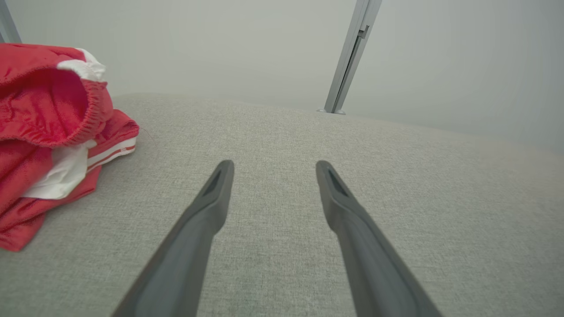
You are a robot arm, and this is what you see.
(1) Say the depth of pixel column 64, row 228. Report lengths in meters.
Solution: 0.171 m
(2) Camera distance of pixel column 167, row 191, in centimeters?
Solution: 21.2 cm
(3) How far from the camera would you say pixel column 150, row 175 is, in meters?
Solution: 0.225 m
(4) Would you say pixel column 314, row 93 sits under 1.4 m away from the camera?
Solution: Yes
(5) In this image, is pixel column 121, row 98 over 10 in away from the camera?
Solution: Yes
